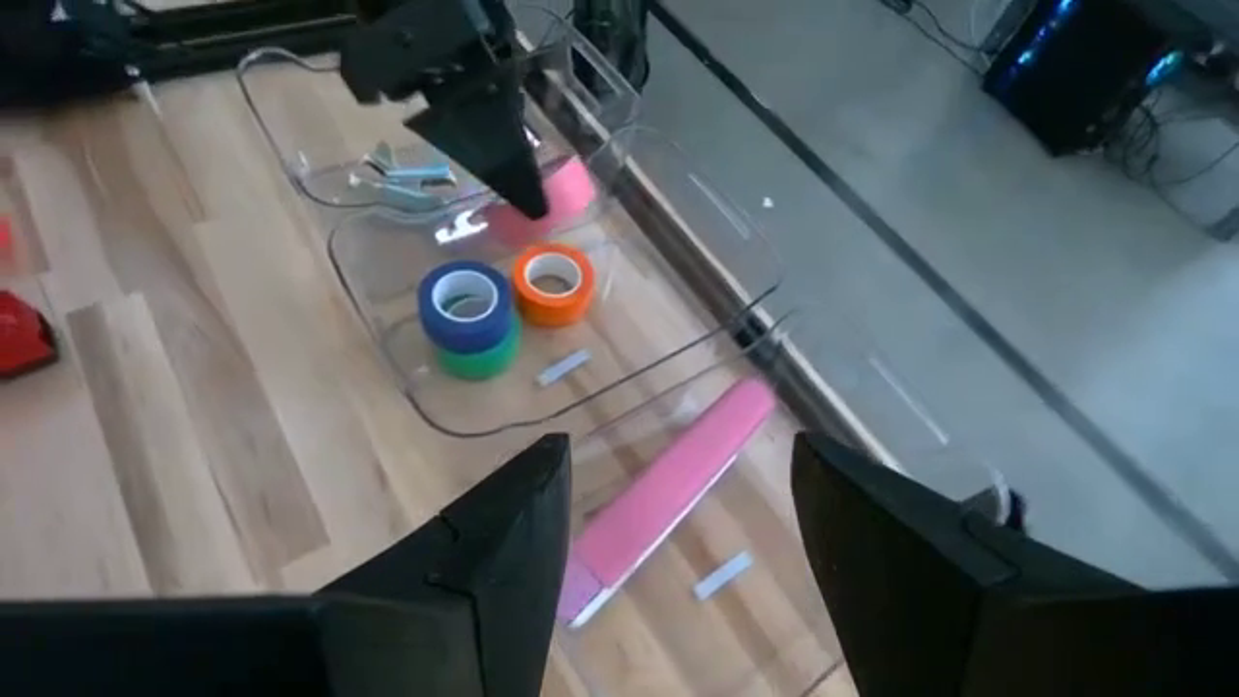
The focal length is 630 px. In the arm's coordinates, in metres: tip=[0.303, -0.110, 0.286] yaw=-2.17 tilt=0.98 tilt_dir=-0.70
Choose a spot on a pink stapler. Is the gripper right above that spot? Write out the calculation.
Pink stapler: pixel (634, 523)
Where the gripper would land: (567, 686)
Gap right in the picture ≈ 0.028 m
Gap up in the picture ≈ 0.072 m
Picture right, in the arm's axes = (cos(yaw), sin(yaw)) = (cos(-2.17), sin(-2.17)) = (-0.564, -0.826)
Picture up, in the arm's axes = (-sin(yaw), cos(yaw)) = (0.826, -0.564)
Move = gap right × picture right + gap up × picture up = 0.028 × (-0.564, -0.826) + 0.072 × (0.826, -0.564) = (0.044, -0.064) m
Goal = tip + move = (0.303, -0.110) + (0.044, -0.064) = (0.347, -0.174) m
Distance to move = √(0.044² + (-0.064)²) = 0.078 m
Lined up (within 0.02 m)? 0.078 ≥ 0.02, so no
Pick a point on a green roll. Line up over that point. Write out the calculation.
Green roll: pixel (471, 366)
Where the gripper would land: (567, 686)
Gap right in the picture ≈ -0.078 m
Gap up in the picture ≈ 0.191 m
Picture right, in the arm's axes = (cos(yaw), sin(yaw)) = (cos(-2.17), sin(-2.17)) = (-0.564, -0.826)
Picture up, in the arm's axes = (-sin(yaw), cos(yaw)) = (0.826, -0.564)
Move = gap right × picture right + gap up × picture up = -0.078 × (-0.564, -0.826) + 0.191 × (0.826, -0.564) = (0.202, -0.043) m
Goal = tip + move = (0.303, -0.110) + (0.202, -0.043) = (0.505, -0.153) m
Distance to move = √(0.202² + (-0.043)²) = 0.207 m
Lined up before moving (within 0.02 m)? 0.207 ≥ 0.02, so no
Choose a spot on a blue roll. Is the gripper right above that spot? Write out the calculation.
Blue roll: pixel (461, 283)
Where the gripper would land: (567, 686)
Gap right in the picture ≈ -0.089 m
Gap up in the picture ≈ 0.236 m
Picture right, in the arm's axes = (cos(yaw), sin(yaw)) = (cos(-2.17), sin(-2.17)) = (-0.564, -0.826)
Picture up, in the arm's axes = (-sin(yaw), cos(yaw)) = (0.826, -0.564)
Move = gap right × picture right + gap up × picture up = -0.089 × (-0.564, -0.826) + 0.236 × (0.826, -0.564) = (0.245, -0.060) m
Goal = tip + move = (0.303, -0.110) + (0.245, -0.060) = (0.548, -0.170) m
Distance to move = √(0.245² + (-0.060)²) = 0.252 m
Lined up (within 0.02 m)? 0.252 ≥ 0.02, so no
